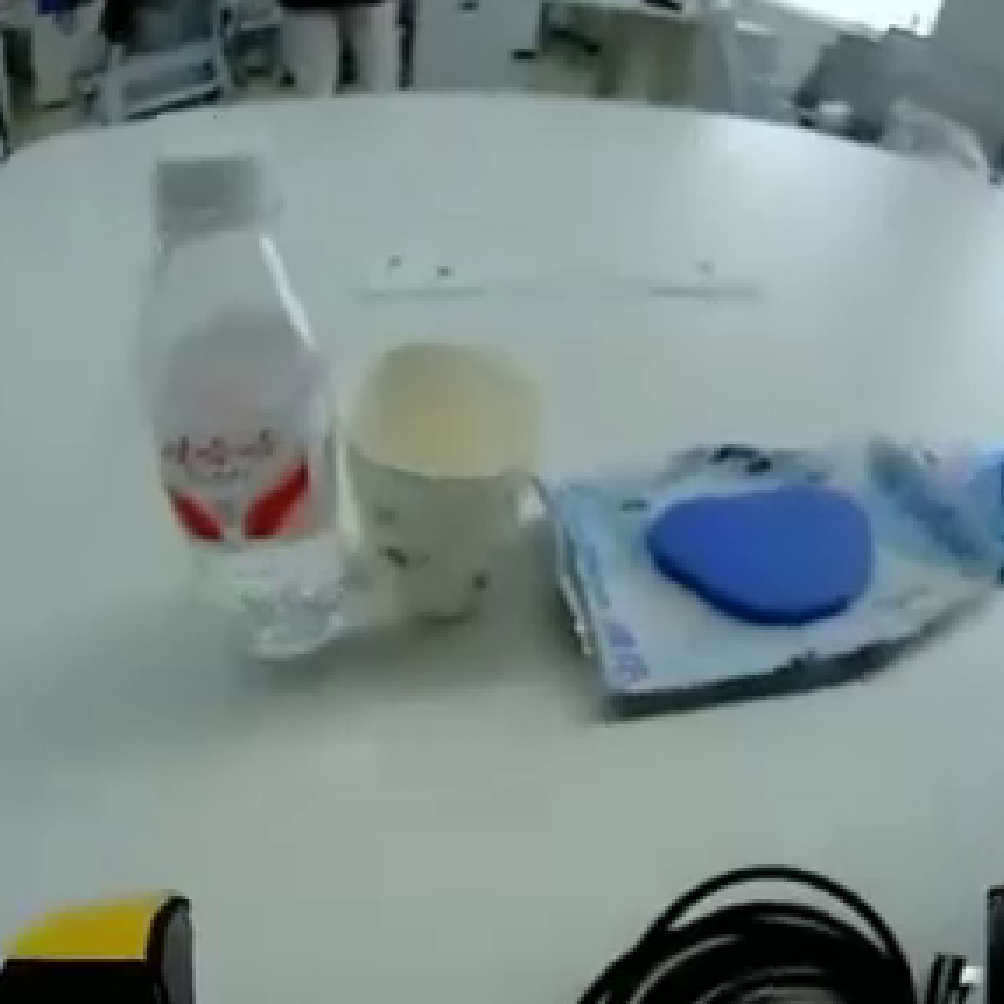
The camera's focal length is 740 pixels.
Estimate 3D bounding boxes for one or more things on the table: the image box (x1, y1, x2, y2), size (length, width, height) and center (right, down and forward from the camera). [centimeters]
1. paper cup: [346, 343, 539, 619], [6.7, 6.0, 8.0], [-2.3, -0.2, 27.0] cm
2. blue wet wipes pack: [542, 437, 1004, 714], [24.1, 12.7, 2.7], [13.7, 1.4, 31.1] cm

